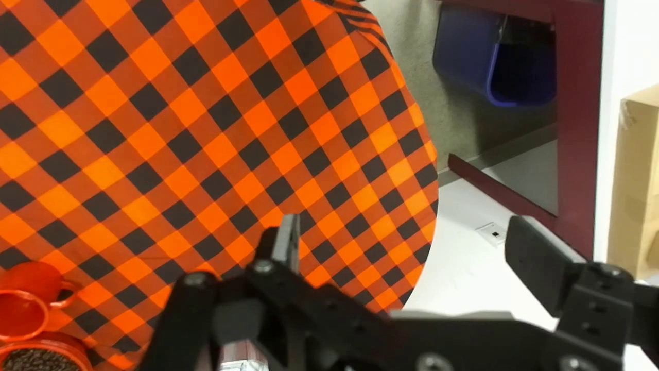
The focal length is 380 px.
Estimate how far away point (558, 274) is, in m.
0.126
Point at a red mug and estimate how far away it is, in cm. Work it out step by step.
Position in the image: (33, 284)
Opposite edges: (38, 262), (38, 334)
Apparent span = 334 - 262 = 72 px
Actual span ≈ 10.8 cm
Distance from the camera = focal length · actual span / apparent span = 380 · 10.8 / 72 = 57.0 cm
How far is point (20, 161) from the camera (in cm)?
53.2
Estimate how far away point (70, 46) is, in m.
0.492
